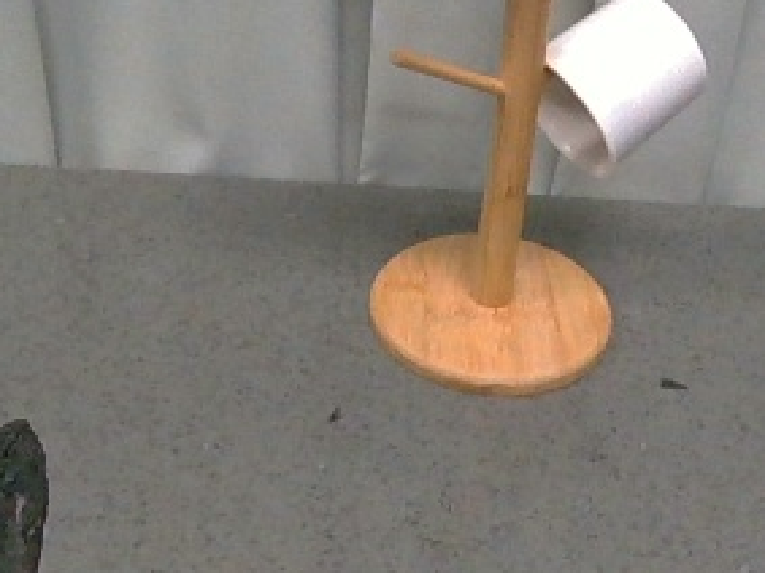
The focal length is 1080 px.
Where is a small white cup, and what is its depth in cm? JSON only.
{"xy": [625, 66], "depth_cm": 49.8}
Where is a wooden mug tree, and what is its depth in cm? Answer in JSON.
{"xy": [487, 314], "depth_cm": 57.0}
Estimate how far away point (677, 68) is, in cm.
50.7
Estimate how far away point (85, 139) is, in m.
0.692
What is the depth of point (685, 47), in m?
0.506
